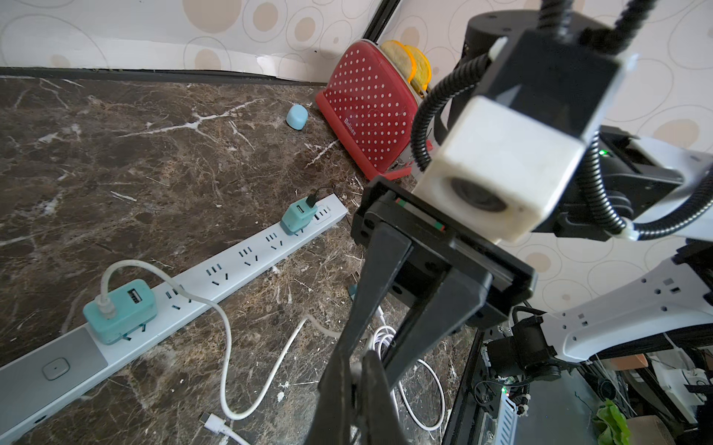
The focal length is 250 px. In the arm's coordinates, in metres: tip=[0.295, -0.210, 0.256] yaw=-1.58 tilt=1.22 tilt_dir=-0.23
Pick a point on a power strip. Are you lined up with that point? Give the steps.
Power strip: at (231, 275)
Where the gripper would land, going straight down: (231, 412)
Offset right in the picture ≈ -0.042 m
Offset up in the picture ≈ 0.123 m
Picture right, in the arm's axes = (cos(yaw), sin(yaw)) = (cos(-1.58), sin(-1.58)) = (-0.009, -1.000)
Picture up, in the arm's axes = (-sin(yaw), cos(yaw)) = (1.000, -0.009)
Move = offset right * picture right + offset up * picture up = -0.042 * (-0.009, -1.000) + 0.123 * (1.000, -0.009) = (0.123, 0.041) m
Target = tip + move = (0.295, -0.210) + (0.123, 0.041) = (0.418, -0.169) m
Distance to move = sqrt(0.123^2 + 0.041^2) = 0.130 m
Lined up (within 0.02 m)? 0.130 >= 0.02, so no
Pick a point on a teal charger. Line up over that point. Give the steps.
Teal charger: at (119, 312)
Where the gripper would land, going straight down: (231, 412)
Offset right in the picture ≈ -0.113 m
Offset up in the picture ≈ 0.052 m
Picture right, in the arm's axes = (cos(yaw), sin(yaw)) = (cos(-1.58), sin(-1.58)) = (-0.009, -1.000)
Picture up, in the arm's axes = (-sin(yaw), cos(yaw)) = (1.000, -0.009)
Move = offset right * picture right + offset up * picture up = -0.113 * (-0.009, -1.000) + 0.052 * (1.000, -0.009) = (0.053, 0.113) m
Target = tip + move = (0.295, -0.210) + (0.053, 0.113) = (0.348, -0.097) m
Distance to move = sqrt(0.053^2 + 0.113^2) = 0.125 m
Already lined up (within 0.02 m)? 0.125 >= 0.02, so no
